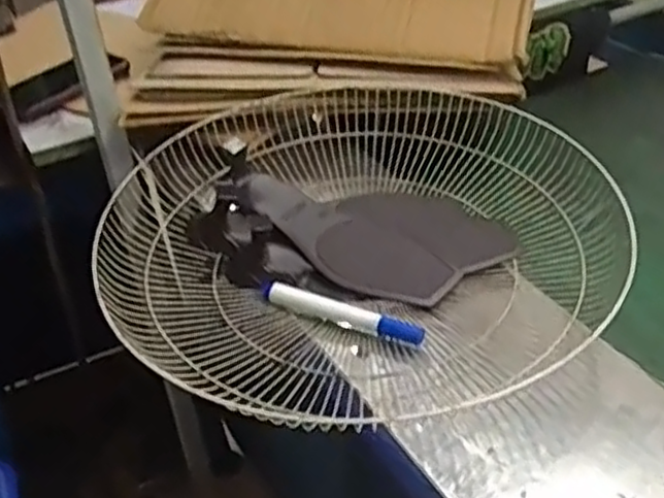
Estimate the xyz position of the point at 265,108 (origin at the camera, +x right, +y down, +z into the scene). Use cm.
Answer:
(-6.8, -14.4, 78.7)

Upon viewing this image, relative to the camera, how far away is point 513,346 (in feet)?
1.934

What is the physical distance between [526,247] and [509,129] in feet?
0.464

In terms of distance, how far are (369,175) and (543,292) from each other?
0.230 m

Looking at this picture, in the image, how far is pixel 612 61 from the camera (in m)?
1.213

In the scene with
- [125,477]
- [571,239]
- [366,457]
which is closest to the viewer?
[571,239]

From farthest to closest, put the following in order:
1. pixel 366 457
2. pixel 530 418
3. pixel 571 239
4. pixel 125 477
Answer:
1. pixel 125 477
2. pixel 366 457
3. pixel 571 239
4. pixel 530 418

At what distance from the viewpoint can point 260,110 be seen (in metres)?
0.785

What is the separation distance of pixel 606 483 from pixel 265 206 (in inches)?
14.76

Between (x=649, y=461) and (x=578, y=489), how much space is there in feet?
0.183

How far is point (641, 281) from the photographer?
2.232 feet

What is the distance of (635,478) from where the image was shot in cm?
50.1

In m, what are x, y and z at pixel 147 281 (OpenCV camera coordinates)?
(-0.151, 0.027, 0.631)

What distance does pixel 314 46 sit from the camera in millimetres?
904

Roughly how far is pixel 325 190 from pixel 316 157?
1.63 inches

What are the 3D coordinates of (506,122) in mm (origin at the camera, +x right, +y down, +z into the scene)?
(175, -127, 752)

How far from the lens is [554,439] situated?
0.532m

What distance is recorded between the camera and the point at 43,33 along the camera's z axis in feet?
2.921

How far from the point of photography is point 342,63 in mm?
853

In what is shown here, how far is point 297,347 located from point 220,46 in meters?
0.447

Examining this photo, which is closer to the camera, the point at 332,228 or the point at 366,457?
the point at 332,228
